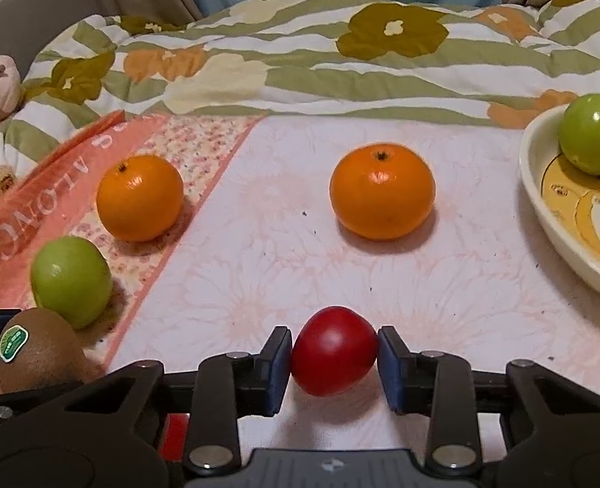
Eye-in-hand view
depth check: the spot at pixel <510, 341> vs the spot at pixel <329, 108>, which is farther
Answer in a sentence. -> That's the spot at pixel <329, 108>.
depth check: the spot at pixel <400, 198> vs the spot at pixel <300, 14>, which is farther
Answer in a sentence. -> That's the spot at pixel <300, 14>.
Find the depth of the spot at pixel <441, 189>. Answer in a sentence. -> I'd say 25.2 cm.
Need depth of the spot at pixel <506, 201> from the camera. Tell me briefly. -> About 23.5 cm.
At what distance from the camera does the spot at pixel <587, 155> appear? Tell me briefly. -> Around 21.2 cm.
